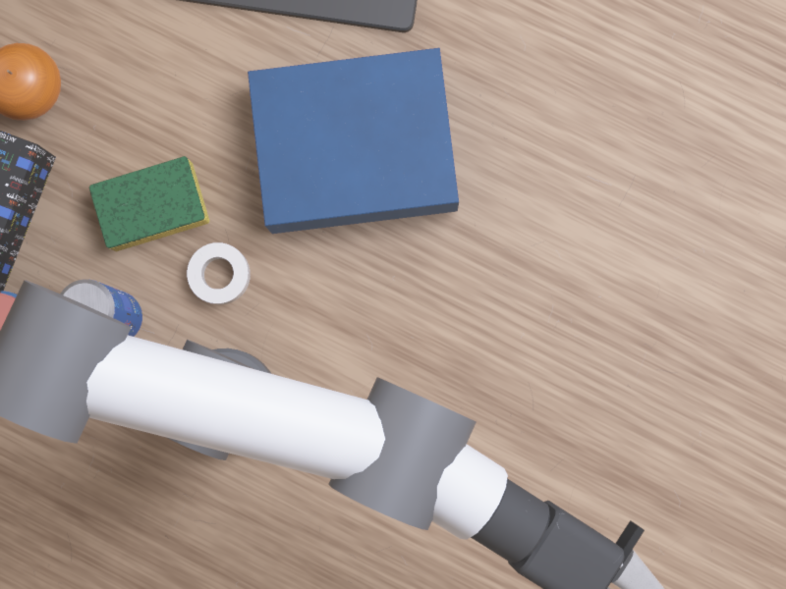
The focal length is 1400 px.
Estimate the distance that separates the box at (353, 140) and the roll of tape at (200, 266). (Unit: metres) Number only.
Answer:
0.20
length the sponge at (148, 204) please
(Unit: metres) Number only.
Answer:
0.10
How wide do my fingers need to spread to hold the roll of tape? (Unit: metres) Number only.
Answer:
0.06
Could a parallel gripper set to 0.43 metres close around the box at (353, 140)?
Answer:
yes
How far is the roll of tape from me, looking through this camera? (Unit: metres) Number only.
Answer:
1.37
Any idea how wide the sponge at (148, 204) is? (Unit: metres) Number only.
Answer:
0.07
